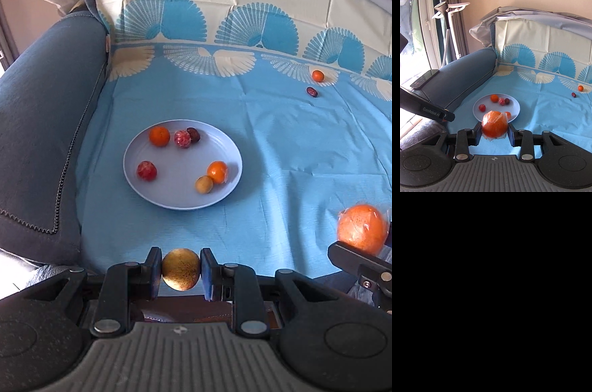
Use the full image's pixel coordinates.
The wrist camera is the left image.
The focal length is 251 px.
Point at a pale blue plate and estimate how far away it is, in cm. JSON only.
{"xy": [179, 196], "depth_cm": 39.5}
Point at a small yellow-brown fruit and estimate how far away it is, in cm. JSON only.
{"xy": [180, 274], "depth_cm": 13.2}
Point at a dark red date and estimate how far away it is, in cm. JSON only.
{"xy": [312, 92], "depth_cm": 55.9}
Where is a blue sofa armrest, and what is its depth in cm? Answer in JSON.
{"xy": [31, 156], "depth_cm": 29.0}
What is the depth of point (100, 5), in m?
0.531
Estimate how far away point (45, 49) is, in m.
0.405
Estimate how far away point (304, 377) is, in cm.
3.9
